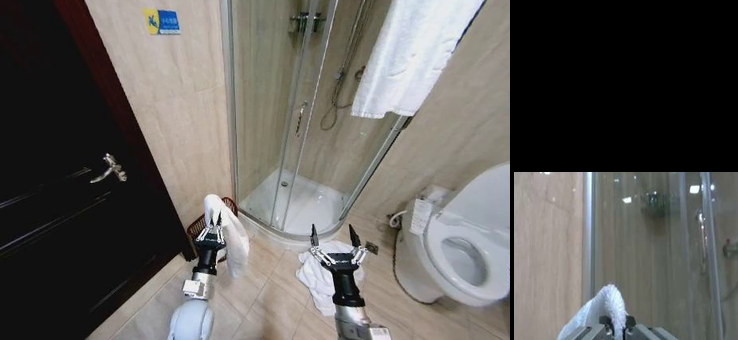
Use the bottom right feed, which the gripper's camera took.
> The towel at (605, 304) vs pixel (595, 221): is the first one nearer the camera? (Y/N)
Y.
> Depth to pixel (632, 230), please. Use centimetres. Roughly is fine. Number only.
77
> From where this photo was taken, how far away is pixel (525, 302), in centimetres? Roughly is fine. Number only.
57
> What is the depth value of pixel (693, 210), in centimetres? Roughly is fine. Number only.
70
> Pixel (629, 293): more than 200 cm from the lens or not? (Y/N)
N.
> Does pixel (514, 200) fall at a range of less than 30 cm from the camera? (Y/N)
N.
